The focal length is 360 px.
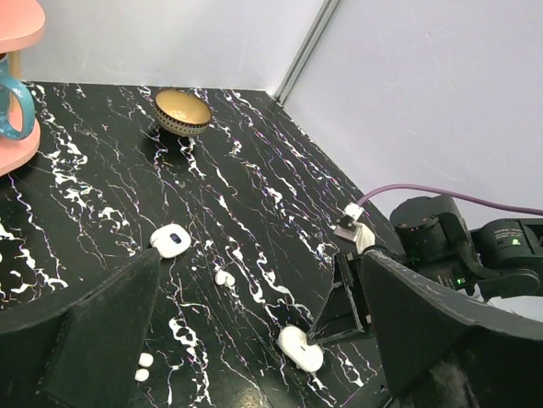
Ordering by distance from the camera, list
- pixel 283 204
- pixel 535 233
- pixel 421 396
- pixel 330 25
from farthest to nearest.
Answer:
pixel 330 25, pixel 283 204, pixel 535 233, pixel 421 396

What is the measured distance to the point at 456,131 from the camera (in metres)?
0.767

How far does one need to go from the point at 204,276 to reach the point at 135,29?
0.484 meters

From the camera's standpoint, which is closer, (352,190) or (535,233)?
(535,233)

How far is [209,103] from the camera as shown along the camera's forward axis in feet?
2.749

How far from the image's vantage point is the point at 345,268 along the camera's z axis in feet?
1.481

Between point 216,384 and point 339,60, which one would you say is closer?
point 216,384

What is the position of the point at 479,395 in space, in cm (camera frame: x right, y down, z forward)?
(4.1, 3.7, 6.9)

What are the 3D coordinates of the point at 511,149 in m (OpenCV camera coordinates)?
(0.468, -0.106, 0.705)

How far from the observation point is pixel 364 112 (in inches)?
35.55

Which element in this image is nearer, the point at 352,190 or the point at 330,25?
the point at 352,190

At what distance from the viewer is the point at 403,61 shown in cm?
81.4

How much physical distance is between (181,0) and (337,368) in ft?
2.269

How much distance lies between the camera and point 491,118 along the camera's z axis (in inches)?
28.27

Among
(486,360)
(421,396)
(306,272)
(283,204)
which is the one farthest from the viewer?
(283,204)

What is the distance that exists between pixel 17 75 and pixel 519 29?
832 mm

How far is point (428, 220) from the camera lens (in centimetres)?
38.0

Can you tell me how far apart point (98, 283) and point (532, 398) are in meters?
0.102

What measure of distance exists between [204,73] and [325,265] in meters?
0.531

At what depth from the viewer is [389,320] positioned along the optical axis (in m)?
0.118

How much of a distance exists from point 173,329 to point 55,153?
0.326 m

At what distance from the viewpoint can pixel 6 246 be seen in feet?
1.334

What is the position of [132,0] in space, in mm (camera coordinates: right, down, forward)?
(-242, -355, 622)
